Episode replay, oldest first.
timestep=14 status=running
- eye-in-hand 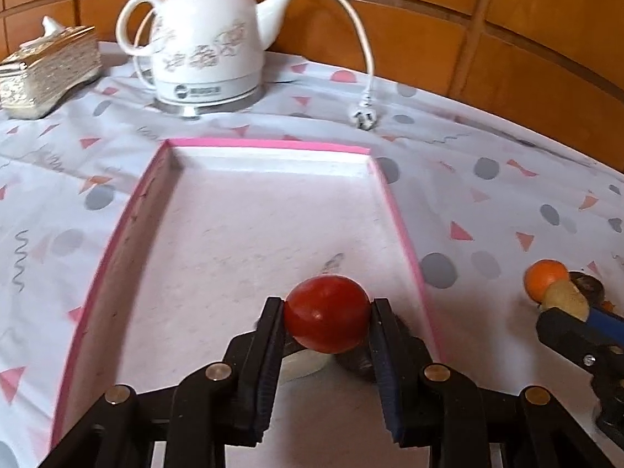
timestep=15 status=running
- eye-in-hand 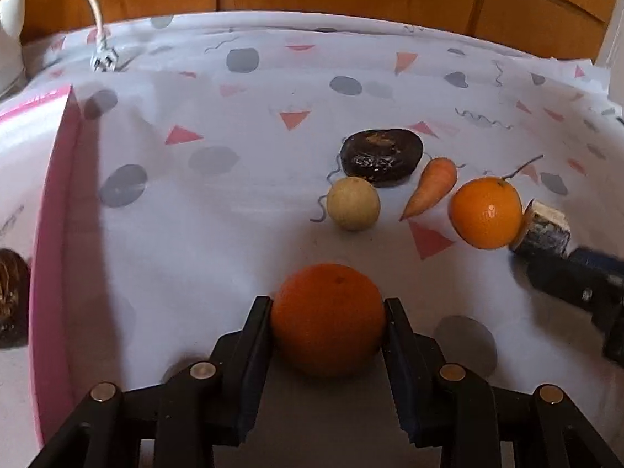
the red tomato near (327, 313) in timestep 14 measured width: 30 mm
